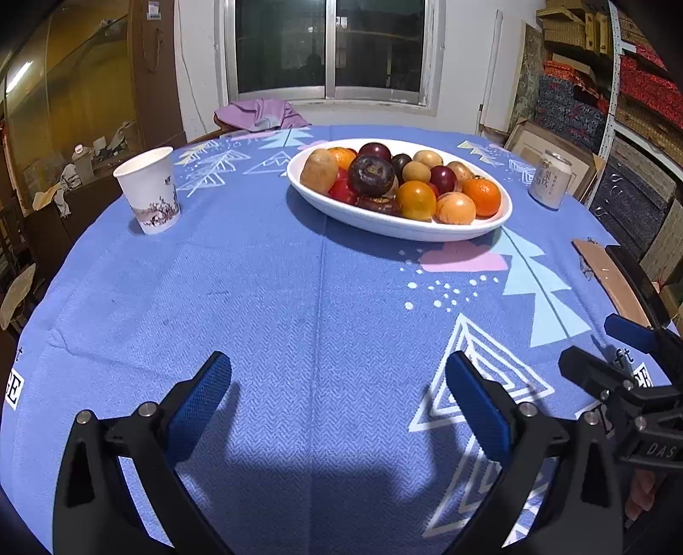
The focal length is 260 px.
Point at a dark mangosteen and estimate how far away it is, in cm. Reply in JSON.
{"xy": [370, 175], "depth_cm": 20.8}
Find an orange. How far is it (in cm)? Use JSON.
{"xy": [481, 197], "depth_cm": 22.8}
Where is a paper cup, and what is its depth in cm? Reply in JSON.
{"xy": [150, 197], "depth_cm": 20.9}
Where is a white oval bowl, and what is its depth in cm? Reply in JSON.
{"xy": [427, 233], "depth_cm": 18.5}
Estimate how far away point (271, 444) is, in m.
0.110
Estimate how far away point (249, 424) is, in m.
0.116
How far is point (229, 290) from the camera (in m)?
0.182
